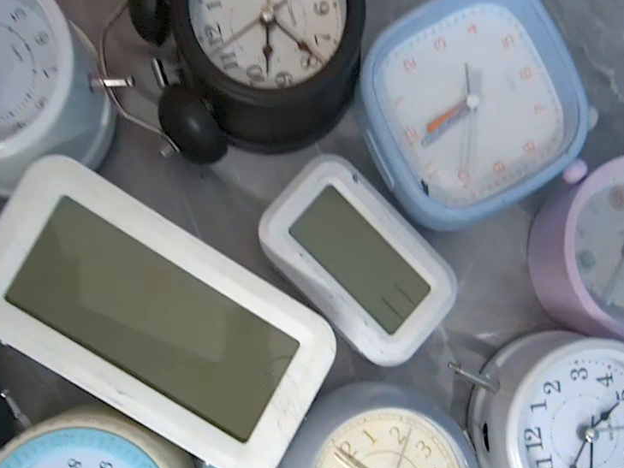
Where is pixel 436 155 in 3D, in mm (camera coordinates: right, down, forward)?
(57, -32, 271)

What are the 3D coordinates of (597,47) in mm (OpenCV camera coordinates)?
(154, -91, 327)

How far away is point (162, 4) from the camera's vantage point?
0.885 ft

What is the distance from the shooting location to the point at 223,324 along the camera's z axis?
0.760 feet

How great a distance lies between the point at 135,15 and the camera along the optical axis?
27.1 cm

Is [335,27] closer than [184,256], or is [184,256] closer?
[184,256]

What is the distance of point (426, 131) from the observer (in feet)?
0.897

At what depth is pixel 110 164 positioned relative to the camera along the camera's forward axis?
0.935 feet

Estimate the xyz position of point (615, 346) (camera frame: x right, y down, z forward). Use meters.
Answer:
(0.134, 0.047, 0.248)

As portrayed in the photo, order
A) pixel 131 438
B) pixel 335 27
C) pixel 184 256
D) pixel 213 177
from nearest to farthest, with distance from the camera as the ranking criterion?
pixel 131 438
pixel 184 256
pixel 335 27
pixel 213 177

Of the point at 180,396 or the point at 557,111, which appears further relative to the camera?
the point at 557,111

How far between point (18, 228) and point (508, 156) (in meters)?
0.212

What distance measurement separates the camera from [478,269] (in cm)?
29.6

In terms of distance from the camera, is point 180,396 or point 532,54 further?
point 532,54

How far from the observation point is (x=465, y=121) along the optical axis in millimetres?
275

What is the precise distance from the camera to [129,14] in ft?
0.905

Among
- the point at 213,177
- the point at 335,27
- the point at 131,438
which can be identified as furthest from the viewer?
the point at 213,177

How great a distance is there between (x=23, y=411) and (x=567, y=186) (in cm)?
27.8

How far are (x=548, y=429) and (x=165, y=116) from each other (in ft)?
0.700

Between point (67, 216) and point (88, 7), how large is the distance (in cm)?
11.7

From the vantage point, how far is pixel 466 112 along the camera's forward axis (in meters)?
0.274

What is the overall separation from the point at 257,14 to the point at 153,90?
0.214 ft

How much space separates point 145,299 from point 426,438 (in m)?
0.128
